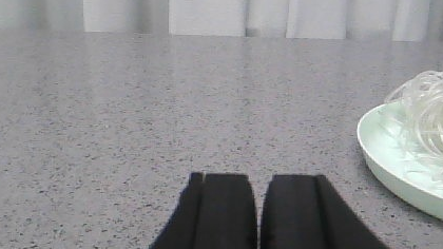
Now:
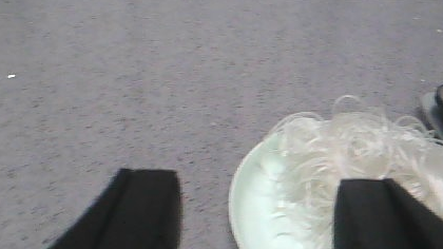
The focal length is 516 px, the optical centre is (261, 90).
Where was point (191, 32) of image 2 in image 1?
[302, 59]
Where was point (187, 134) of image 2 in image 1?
[306, 112]
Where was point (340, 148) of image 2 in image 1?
out of view
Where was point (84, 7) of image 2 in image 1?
[206, 45]
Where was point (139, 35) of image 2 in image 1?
[255, 60]
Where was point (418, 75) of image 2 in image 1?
out of view
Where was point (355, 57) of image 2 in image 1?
out of view
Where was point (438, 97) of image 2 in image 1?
out of view
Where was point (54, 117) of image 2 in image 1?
[183, 99]
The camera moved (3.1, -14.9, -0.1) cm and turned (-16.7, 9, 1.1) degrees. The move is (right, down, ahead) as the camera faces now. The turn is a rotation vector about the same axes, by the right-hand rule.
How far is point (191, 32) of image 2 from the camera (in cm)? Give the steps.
Match in image 1: (302, 59)
Lens distortion: small
With the camera's turn undone = (302, 59) rotated by (16.7, -9, -1.1) degrees = (218, -100)
Parallax in y = -100 - 32 = -132 px
Pixels from centre = -100 - 90 = -190 px
Depth = (focal length * move down - pixels from centre * move ahead) / parallax = (516 * (-14.9) - (-190) * (-0.1)) / (-132) = (-7688.4 - 19) / (-132) = -7707.4 / (-132) = 58.4 cm
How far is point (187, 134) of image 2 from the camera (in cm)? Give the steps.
Match in image 1: (306, 112)
Lens distortion: small
With the camera's turn undone = (306, 112) rotated by (16.7, -9, -1.1) degrees = (223, -41)
Parallax in y = -41 - 134 = -175 px
Pixels from centre = -41 - 90 = -131 px
Depth = (focal length * move down - pixels from centre * move ahead) / parallax = (516 * (-14.9) - (-131) * (-0.1)) / (-175) = (-7688.4 - 13.1) / (-175) = -7701.5 / (-175) = 44.0 cm
